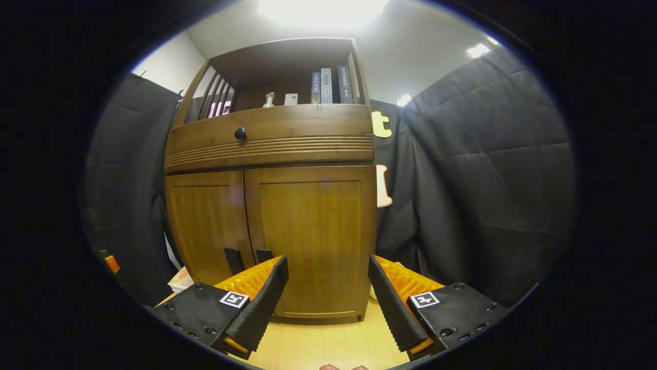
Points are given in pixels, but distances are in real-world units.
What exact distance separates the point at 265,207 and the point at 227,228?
11.2cm

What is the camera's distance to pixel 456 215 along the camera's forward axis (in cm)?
69.4

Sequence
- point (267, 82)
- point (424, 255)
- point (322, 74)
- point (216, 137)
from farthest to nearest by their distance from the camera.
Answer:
point (424, 255)
point (267, 82)
point (322, 74)
point (216, 137)

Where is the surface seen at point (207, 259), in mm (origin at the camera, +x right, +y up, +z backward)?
(-314, -205, -300)

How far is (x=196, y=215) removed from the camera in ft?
0.957

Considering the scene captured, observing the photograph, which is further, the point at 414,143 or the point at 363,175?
the point at 414,143

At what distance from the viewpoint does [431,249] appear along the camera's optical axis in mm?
828

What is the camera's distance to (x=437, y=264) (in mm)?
753

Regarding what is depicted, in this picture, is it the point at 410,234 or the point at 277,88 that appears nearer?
the point at 277,88

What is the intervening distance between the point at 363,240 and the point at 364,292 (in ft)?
0.602

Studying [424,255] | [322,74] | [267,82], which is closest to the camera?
[322,74]

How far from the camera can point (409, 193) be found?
1.055m

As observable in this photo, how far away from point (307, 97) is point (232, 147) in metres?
0.436

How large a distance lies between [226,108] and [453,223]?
1376 mm

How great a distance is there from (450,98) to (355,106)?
789 mm

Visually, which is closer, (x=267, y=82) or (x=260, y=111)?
(x=260, y=111)

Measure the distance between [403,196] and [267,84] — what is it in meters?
1.123

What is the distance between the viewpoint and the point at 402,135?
3.669ft

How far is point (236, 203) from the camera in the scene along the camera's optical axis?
29.9cm

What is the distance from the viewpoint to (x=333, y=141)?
1.030 ft

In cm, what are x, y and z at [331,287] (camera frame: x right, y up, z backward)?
(0.4, -26.8, -33.2)

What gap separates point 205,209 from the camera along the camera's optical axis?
0.293m

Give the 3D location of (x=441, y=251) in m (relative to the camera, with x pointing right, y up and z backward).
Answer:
(0.668, -0.418, -0.751)
